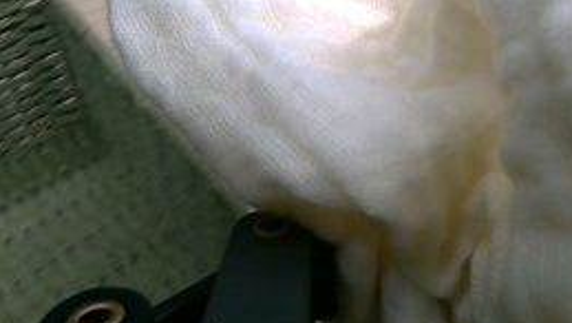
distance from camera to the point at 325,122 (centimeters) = 7.6
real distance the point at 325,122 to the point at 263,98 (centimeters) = 1.2
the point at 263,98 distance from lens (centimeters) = 8.1
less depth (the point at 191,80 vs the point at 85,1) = point at 191,80
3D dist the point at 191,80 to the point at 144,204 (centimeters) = 25.2
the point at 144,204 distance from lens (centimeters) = 32.5
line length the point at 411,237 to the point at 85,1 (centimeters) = 44.3
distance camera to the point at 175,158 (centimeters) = 23.8
